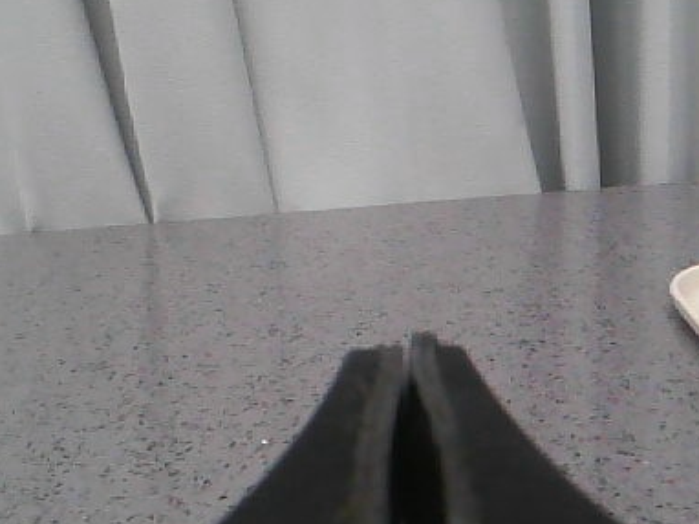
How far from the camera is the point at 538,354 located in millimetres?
391

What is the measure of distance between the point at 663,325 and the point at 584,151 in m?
0.251

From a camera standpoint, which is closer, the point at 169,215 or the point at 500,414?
the point at 500,414

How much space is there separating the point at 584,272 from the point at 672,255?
0.175ft

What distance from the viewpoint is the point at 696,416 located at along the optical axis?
0.330 m

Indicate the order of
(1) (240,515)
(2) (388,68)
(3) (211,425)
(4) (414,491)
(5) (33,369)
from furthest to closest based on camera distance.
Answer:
(2) (388,68) > (5) (33,369) > (3) (211,425) > (4) (414,491) > (1) (240,515)

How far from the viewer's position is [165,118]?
0.620m

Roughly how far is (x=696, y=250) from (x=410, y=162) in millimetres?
217

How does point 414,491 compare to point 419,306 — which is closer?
point 414,491

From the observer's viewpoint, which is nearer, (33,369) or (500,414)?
(500,414)

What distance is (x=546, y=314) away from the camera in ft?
1.410

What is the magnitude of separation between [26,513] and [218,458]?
65 mm

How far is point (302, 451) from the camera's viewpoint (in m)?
0.086

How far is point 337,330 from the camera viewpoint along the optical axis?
43.8cm

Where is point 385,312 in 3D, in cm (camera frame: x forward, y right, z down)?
(45.4, 1.8, 2.5)

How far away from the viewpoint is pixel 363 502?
0.076 metres

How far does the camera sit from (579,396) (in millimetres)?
353

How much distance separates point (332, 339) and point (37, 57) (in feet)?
1.054

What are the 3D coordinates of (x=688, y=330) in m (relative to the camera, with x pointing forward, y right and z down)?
(0.397, 0.152, 0.031)

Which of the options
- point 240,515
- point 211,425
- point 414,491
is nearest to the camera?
point 240,515

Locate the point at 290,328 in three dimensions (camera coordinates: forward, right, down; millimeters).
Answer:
(446, -29, 33)

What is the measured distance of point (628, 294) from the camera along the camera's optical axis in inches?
17.42

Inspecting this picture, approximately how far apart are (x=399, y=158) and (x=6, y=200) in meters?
0.281
